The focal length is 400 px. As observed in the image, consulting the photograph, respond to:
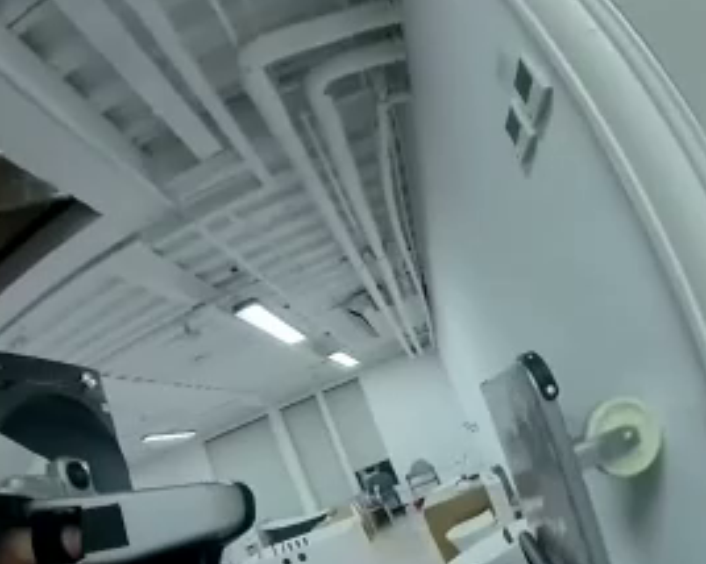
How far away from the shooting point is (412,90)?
5.028 feet

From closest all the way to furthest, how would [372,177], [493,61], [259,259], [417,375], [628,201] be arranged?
1. [628,201]
2. [493,61]
3. [372,177]
4. [259,259]
5. [417,375]

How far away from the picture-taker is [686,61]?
0.926ft

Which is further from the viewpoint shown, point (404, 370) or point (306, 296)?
point (404, 370)

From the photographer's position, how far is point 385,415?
393.0 cm

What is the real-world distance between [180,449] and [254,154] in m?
3.76

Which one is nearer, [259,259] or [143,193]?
[143,193]

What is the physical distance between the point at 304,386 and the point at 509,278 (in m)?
3.90

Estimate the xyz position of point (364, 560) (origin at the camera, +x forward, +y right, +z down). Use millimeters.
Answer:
(3249, -4, 2622)

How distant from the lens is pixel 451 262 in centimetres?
196.5

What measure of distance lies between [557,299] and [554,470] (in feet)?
1.35

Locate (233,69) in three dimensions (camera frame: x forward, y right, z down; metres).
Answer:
(1.645, -0.501, -0.862)

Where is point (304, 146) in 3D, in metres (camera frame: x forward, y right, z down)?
(1.712, -0.208, -0.557)

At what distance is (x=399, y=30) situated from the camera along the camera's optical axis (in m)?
1.38

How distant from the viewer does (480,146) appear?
0.97m

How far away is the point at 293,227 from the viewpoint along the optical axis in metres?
2.69

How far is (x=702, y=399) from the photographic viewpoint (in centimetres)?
34.9

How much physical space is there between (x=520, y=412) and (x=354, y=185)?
1.60 metres

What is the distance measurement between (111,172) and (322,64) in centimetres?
91.2

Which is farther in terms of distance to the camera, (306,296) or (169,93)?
(306,296)

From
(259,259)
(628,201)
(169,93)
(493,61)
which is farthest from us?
(259,259)

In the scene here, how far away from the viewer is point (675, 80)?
303mm

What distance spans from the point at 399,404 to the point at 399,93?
313.2 cm
